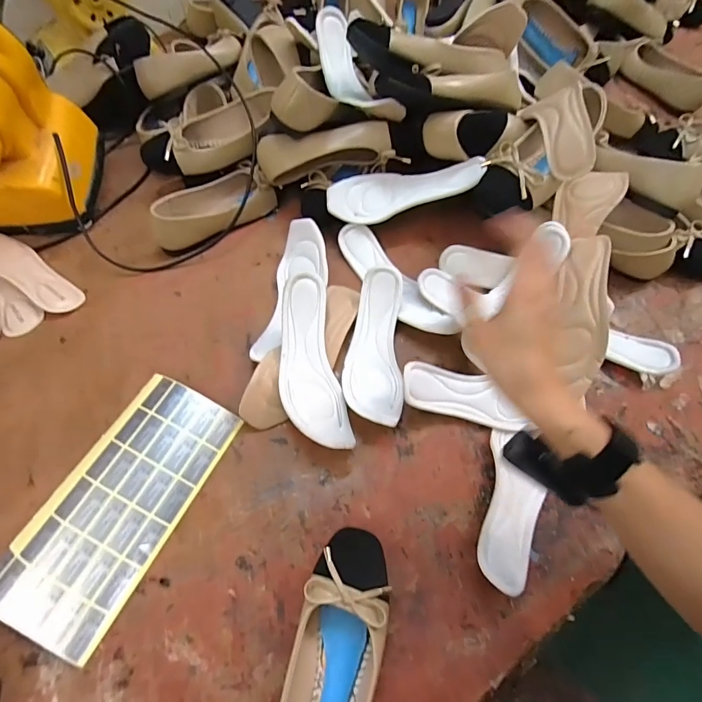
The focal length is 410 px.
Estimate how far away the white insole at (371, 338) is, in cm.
48.8
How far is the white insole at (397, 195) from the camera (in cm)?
56.1
